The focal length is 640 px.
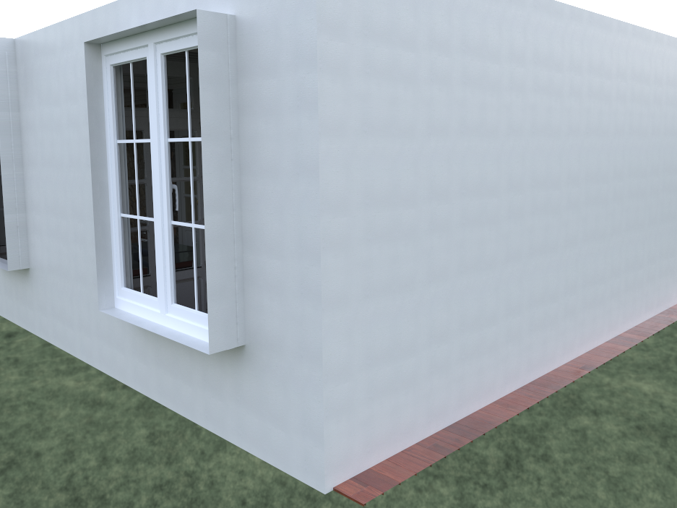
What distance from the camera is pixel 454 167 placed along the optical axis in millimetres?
4160

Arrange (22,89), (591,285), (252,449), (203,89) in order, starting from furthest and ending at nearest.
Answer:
(22,89) → (591,285) → (252,449) → (203,89)

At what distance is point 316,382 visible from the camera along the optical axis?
3558 millimetres

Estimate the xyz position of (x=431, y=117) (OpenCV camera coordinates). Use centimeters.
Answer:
(58, -85, 394)

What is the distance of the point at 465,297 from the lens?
14.5 feet

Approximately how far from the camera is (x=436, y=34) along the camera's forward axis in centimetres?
388

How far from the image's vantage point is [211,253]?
375 cm

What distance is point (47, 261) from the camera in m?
6.25

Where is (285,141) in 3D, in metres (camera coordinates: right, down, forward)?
(-0.29, -0.62, 3.49)

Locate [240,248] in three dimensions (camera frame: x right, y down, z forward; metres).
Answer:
(-0.59, -0.03, 3.89)

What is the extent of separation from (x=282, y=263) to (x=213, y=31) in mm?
1381

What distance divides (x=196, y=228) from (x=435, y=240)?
2969 millimetres

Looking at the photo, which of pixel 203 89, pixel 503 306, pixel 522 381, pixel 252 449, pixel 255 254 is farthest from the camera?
pixel 522 381

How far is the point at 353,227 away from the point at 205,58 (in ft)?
4.19

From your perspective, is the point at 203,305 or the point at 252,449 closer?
the point at 252,449

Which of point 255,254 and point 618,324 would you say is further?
point 618,324

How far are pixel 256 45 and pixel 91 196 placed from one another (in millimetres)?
2519

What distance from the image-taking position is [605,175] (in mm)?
5802

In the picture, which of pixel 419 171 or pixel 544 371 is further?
pixel 544 371

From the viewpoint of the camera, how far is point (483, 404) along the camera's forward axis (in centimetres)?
471

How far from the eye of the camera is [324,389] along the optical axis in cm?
353

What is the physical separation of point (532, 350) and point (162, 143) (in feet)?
10.6

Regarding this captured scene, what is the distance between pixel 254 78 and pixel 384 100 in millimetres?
757
